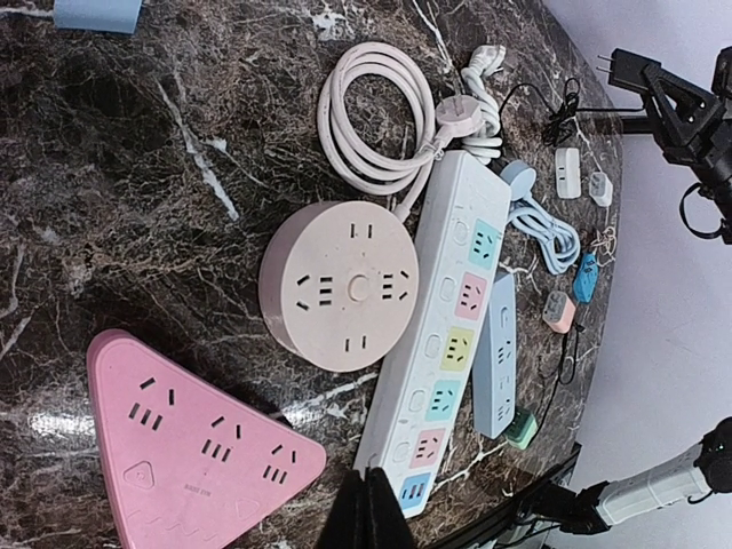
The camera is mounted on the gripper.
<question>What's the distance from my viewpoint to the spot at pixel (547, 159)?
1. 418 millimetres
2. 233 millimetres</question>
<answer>1. 418 millimetres</answer>
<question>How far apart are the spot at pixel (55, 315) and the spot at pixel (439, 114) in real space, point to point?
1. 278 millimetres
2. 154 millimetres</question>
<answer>1. 278 millimetres</answer>
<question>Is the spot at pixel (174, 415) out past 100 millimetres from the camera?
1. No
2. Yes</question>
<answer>2. Yes</answer>
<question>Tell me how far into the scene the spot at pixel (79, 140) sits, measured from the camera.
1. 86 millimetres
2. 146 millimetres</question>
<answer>2. 146 millimetres</answer>
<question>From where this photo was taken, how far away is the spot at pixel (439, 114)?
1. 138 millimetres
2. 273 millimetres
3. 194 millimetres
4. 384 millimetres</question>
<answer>2. 273 millimetres</answer>
